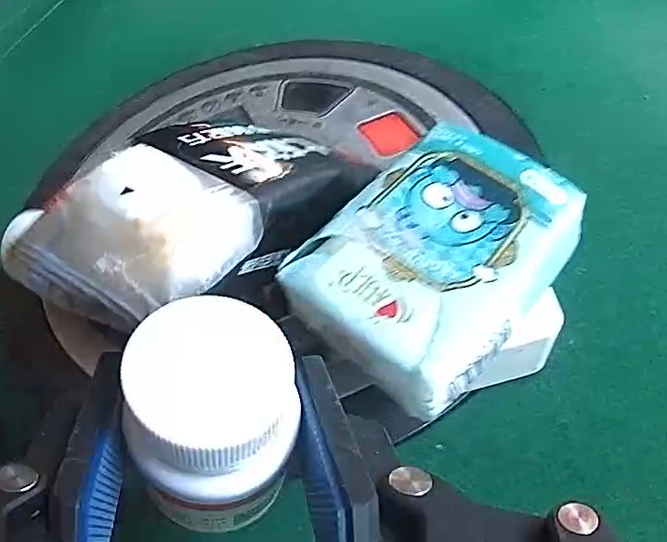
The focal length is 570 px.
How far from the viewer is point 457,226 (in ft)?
0.490

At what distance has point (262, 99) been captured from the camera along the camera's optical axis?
268 mm

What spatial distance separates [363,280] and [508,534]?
0.079 m

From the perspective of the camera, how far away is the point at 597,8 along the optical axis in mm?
289

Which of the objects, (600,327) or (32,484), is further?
(600,327)

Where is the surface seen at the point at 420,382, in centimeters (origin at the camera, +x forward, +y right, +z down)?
(13.0, 2.1, 2.6)

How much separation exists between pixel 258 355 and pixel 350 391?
7.0 centimetres

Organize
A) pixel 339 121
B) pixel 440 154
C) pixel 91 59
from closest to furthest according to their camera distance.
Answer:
pixel 440 154 < pixel 339 121 < pixel 91 59

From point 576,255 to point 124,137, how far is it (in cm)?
21.6

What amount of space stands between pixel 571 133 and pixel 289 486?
0.595 ft

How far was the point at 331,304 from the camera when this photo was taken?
0.141 meters

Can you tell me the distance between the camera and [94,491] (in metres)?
0.077

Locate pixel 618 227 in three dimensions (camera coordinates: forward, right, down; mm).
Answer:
(196, 109, -14)

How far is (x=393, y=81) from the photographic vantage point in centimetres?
26.5

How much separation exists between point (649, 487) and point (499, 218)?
0.300ft

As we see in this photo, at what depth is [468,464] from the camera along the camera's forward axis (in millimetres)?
154

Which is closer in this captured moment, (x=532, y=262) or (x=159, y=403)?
(x=159, y=403)

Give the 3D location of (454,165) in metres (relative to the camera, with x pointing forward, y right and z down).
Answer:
(0.163, 0.036, -0.030)

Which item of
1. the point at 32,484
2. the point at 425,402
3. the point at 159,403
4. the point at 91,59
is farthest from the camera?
the point at 91,59

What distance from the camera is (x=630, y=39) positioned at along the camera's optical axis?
0.267m

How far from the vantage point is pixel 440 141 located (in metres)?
0.170

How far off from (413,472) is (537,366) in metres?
0.091

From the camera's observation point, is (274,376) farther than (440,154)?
No
